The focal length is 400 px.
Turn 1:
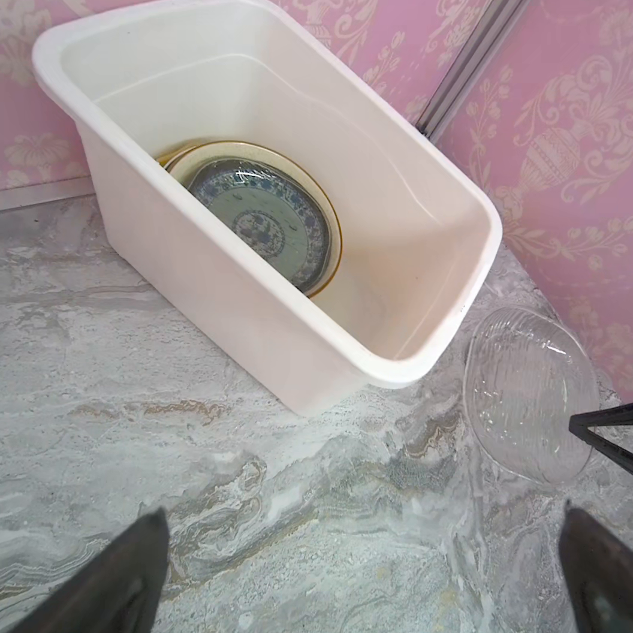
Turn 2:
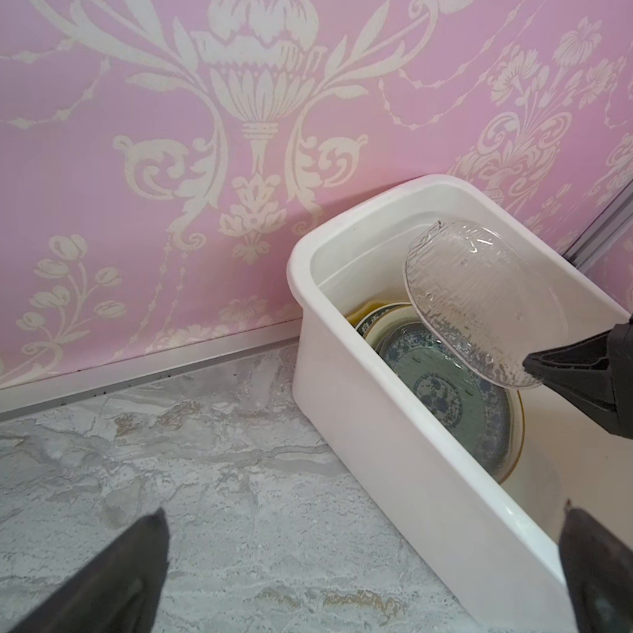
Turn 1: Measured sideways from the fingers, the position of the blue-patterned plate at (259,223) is 10cm to the left.
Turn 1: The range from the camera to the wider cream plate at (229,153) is 42cm.
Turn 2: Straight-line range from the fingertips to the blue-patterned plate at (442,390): 32cm.
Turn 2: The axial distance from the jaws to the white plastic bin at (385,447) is 16cm.
